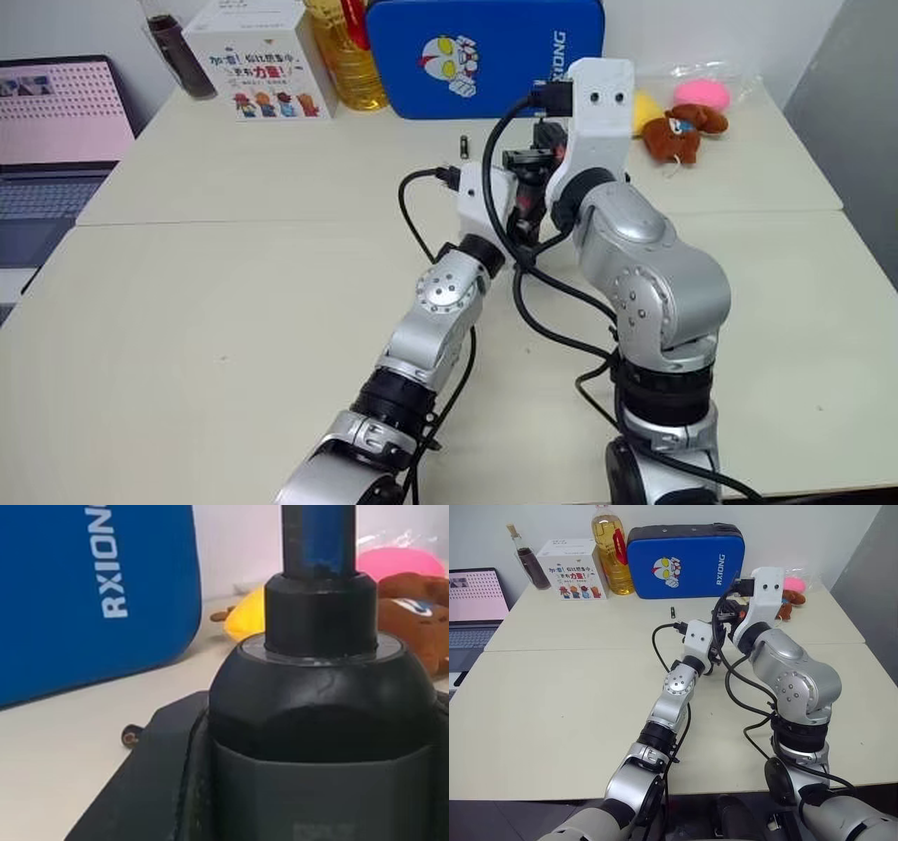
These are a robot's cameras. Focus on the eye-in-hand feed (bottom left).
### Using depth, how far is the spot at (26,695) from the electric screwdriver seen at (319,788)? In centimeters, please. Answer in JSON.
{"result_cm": 38.1}

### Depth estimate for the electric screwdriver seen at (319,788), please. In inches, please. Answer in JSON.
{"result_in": 3.1}

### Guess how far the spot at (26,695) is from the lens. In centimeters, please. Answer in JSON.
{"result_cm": 42.7}

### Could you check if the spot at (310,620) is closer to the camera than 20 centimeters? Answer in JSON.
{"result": true}

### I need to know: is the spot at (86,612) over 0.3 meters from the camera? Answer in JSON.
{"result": true}

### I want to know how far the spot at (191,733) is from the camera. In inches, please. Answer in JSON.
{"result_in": 3.4}

